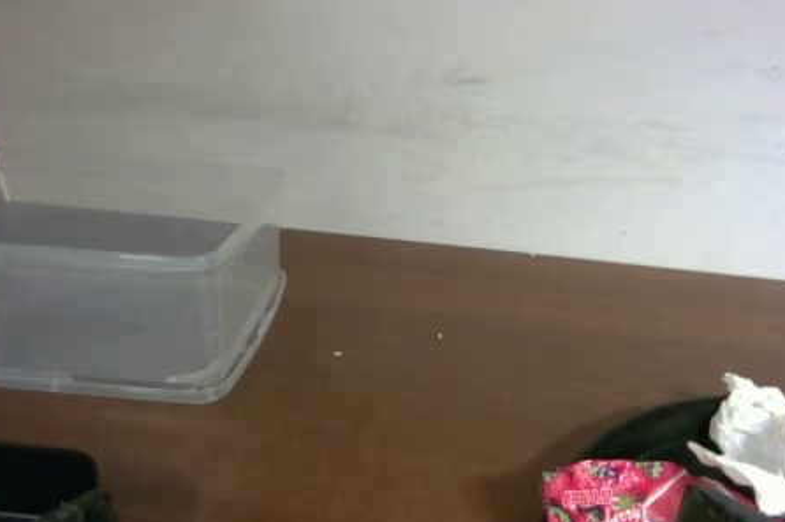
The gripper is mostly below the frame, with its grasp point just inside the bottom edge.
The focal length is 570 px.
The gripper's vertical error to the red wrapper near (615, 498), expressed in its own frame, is 145 mm down.
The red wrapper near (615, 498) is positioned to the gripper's right.
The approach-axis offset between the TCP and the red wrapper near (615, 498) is 157 mm.
